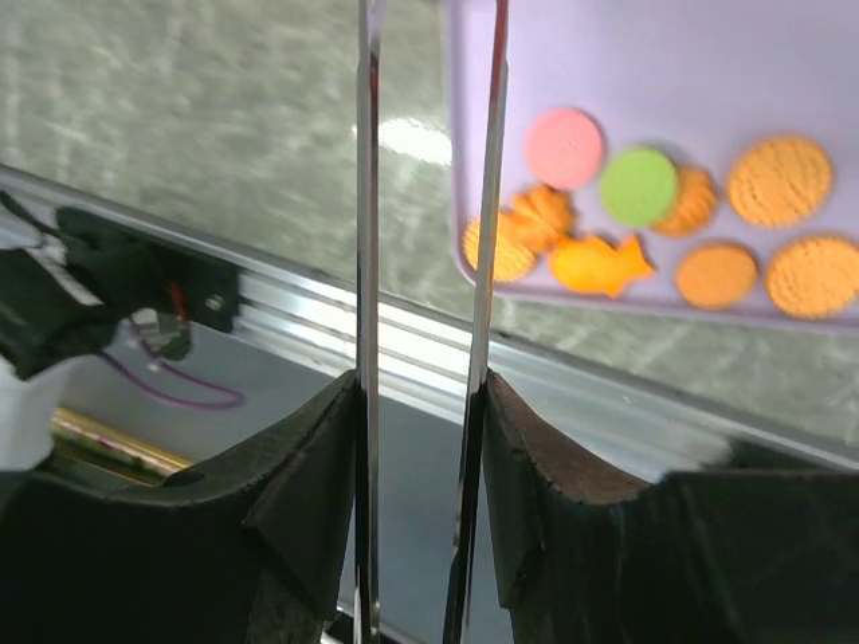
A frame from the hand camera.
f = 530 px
(1) Let's figure out how wide the pink cookie is. No need to be exact. Say it as you would aloud.
Solution: forty-five millimetres
